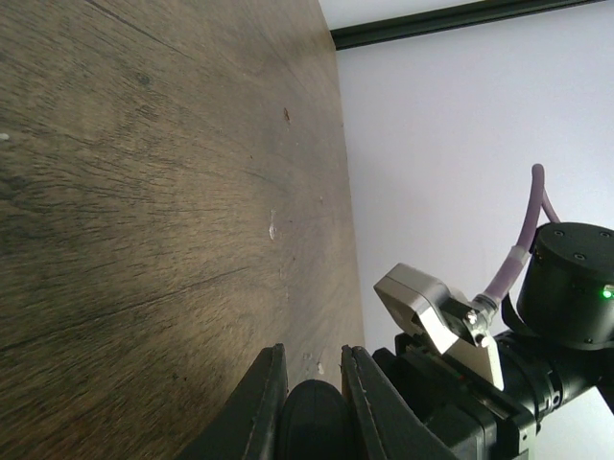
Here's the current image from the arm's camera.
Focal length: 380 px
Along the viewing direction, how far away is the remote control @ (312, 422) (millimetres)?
61 mm
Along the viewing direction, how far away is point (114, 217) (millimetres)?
90 mm
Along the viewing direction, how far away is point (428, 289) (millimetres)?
196 mm
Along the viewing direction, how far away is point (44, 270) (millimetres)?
70 mm
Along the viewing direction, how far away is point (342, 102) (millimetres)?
721 mm
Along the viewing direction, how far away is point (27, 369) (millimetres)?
65 mm
